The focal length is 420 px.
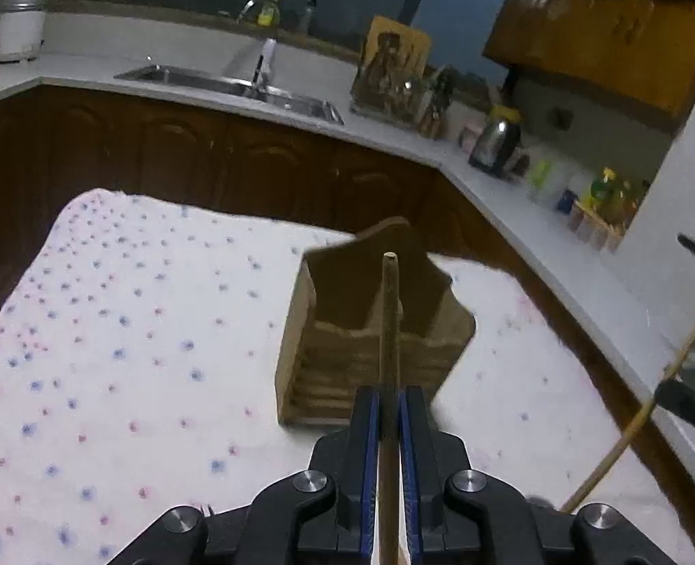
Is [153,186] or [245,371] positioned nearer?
[245,371]

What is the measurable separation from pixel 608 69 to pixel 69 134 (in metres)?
1.71

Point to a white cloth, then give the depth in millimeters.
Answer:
(109, 358), 357 millimeters

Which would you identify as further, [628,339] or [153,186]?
[153,186]

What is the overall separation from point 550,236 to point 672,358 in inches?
19.21

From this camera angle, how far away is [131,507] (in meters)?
0.25

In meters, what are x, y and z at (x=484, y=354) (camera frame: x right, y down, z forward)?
(0.188, 0.100, 0.561)

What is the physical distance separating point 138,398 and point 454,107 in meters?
1.89

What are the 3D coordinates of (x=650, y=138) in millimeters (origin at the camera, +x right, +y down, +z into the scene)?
(1020, -503, 1116)

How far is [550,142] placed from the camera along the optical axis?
1.64m

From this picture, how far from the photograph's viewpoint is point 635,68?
88.4 cm

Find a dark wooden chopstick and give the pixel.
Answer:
(388, 371)

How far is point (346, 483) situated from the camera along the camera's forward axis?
7.5 centimetres

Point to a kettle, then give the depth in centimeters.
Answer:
(496, 142), 142.7 centimeters

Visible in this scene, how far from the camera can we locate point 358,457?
0.08 metres

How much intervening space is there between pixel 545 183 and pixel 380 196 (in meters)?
0.58

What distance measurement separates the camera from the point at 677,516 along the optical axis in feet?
1.21

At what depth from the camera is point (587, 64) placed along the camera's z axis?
108.3cm

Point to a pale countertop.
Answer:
(218, 97)

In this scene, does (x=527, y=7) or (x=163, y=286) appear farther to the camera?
(x=527, y=7)

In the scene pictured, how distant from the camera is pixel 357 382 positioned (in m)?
0.36
